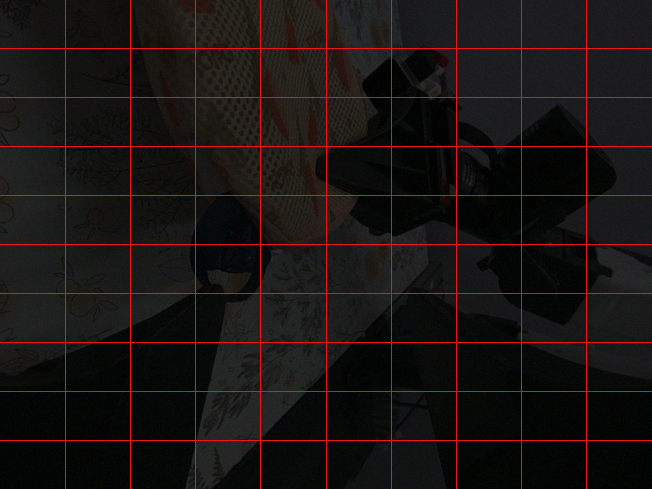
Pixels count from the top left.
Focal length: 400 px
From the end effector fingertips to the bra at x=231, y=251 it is 4.5 centimetres.
